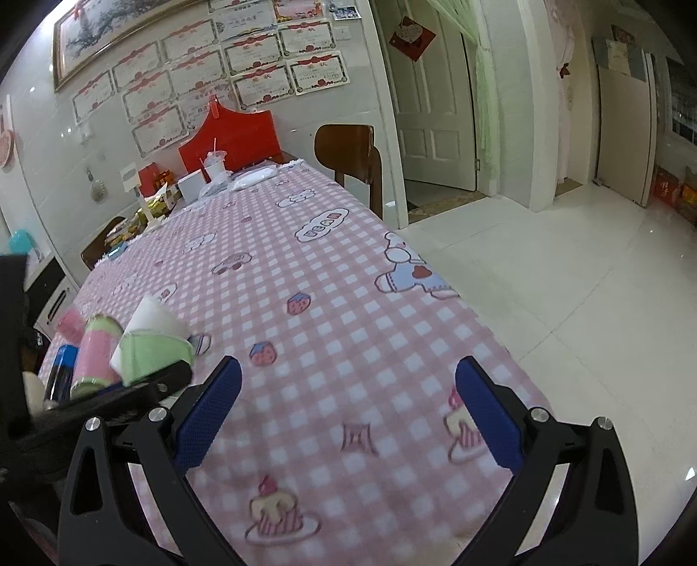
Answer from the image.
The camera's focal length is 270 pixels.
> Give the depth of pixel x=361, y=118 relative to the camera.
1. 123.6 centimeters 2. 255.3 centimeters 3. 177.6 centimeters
1
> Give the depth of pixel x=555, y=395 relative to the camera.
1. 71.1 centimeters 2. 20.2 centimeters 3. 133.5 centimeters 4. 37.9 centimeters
1
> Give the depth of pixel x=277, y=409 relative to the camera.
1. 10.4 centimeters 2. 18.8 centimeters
2
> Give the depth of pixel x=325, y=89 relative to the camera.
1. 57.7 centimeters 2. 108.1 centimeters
2
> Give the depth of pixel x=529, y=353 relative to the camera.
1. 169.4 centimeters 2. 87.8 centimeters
2
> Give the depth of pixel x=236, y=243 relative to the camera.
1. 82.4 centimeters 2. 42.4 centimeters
2
